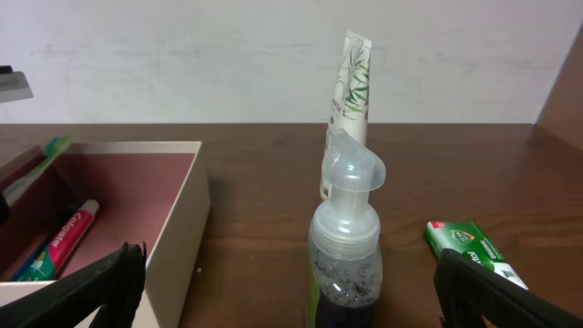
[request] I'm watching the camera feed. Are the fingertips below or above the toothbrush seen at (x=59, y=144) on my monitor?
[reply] Below
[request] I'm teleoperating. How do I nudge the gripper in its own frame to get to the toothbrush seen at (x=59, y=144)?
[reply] Left: 26.7 cm, then down: 5.1 cm, then forward: 24.4 cm
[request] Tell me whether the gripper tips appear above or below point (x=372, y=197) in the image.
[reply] Below
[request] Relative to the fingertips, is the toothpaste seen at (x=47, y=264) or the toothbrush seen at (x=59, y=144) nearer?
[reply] The toothpaste
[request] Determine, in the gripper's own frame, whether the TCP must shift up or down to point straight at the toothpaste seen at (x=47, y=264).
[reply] Down
